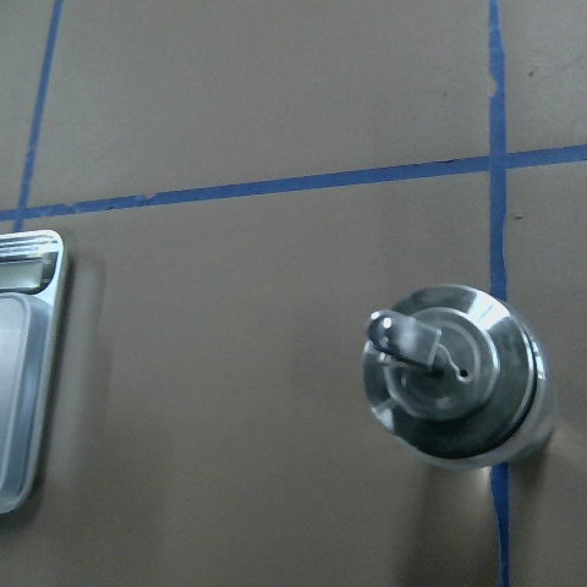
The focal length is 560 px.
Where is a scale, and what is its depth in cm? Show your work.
Pixel: (12, 274)
Endpoints: (13, 234), (13, 509)
Apparent span = 509 - 234 = 275 px
Actual span ≈ 22.5 cm
Depth = focal length · actual span / apparent span = 560 · 22.5 / 275 = 45.8 cm
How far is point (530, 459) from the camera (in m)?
0.33
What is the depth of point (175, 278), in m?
0.45
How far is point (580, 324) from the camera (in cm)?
33.0
